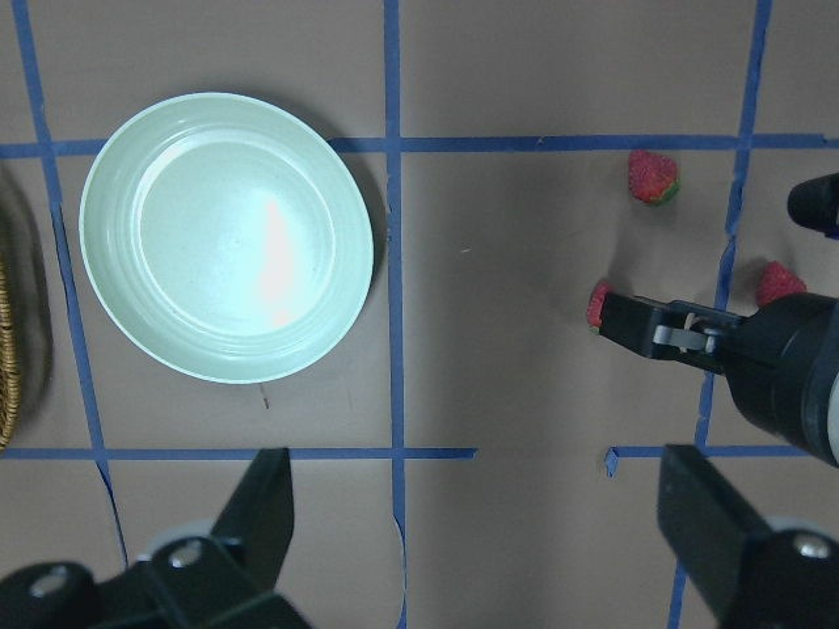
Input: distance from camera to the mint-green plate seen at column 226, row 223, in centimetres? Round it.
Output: 43 centimeters
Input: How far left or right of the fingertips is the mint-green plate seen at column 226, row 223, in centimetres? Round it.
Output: left by 16 centimeters
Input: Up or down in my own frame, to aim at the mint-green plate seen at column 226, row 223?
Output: up
